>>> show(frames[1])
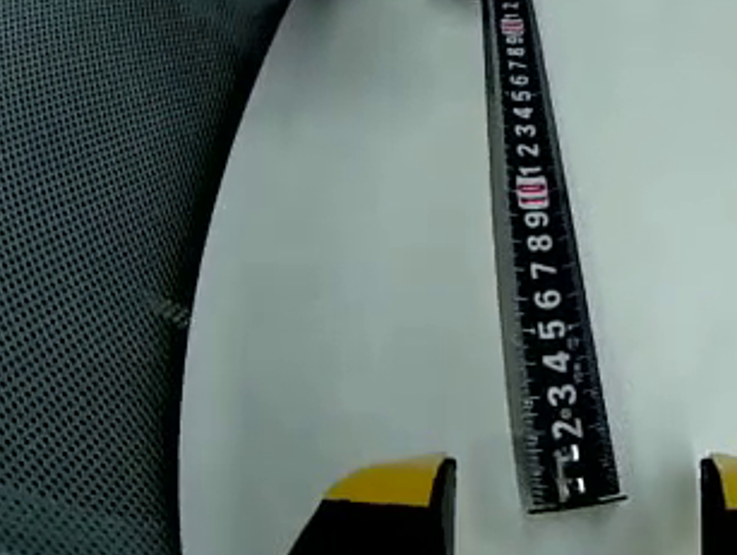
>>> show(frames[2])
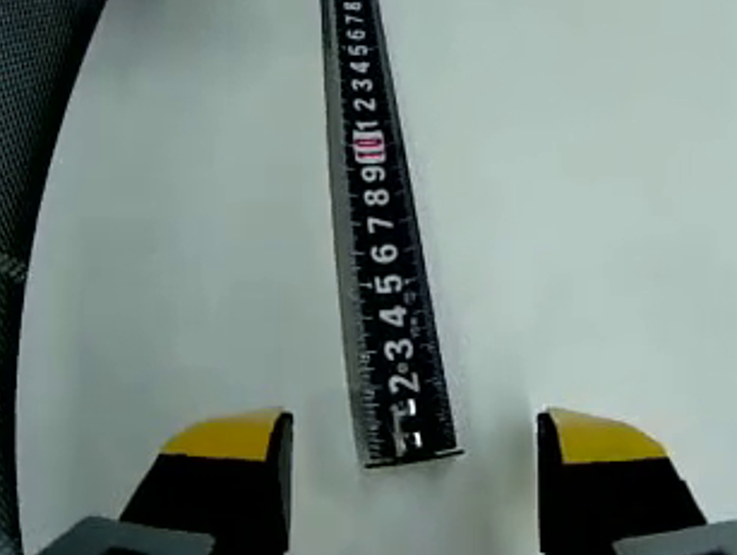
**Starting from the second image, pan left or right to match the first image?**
Left

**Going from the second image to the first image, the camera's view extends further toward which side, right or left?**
Left

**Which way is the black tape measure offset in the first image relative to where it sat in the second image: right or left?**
Right

